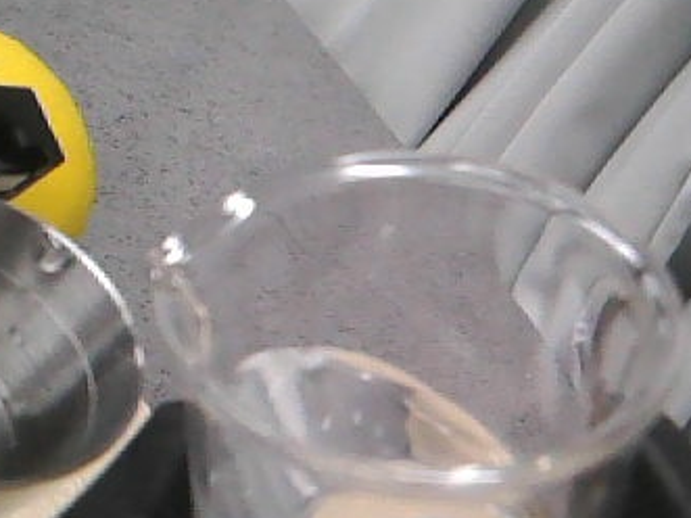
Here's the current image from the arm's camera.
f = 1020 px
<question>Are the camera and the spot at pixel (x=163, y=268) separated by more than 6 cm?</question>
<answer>yes</answer>
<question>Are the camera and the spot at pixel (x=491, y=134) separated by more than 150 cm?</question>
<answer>no</answer>
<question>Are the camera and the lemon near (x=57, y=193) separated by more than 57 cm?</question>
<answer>no</answer>
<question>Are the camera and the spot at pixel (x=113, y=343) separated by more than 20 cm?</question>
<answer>no</answer>
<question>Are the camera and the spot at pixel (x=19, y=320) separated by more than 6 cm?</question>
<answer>yes</answer>
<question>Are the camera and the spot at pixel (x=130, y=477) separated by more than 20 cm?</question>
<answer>no</answer>
